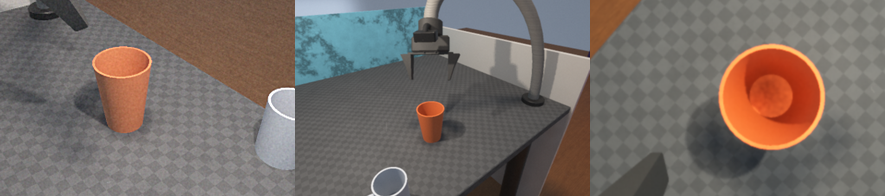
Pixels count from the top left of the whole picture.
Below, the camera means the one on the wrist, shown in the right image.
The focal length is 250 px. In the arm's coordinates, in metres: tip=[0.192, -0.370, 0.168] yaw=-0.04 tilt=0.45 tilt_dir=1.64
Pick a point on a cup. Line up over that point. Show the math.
Cup: pixel (772, 97)
Where the gripper would land: (775, 124)
Gap right in the picture ≈ -0.002 m
Gap up in the picture ≈ 0.029 m
Picture right, in the arm's axes = (cos(yaw), sin(yaw)) = (cos(-0.04), sin(-0.04)) = (0.999, -0.040)
Picture up, in the arm's axes = (-sin(yaw), cos(yaw)) = (0.040, 0.999)
Move = gap right × picture right + gap up × picture up = -0.002 × (0.999, -0.040) + 0.029 × (0.040, 0.999) = (-0.001, 0.029) m
New position = tip + move = (0.192, -0.370) + (-0.001, 0.029) = (0.191, -0.341) m
Distance to move = √((-0.001)² + 0.029²) = 0.029 m
Lined up before the move (within 0.02 m)? 0.029 ≥ 0.02, so no
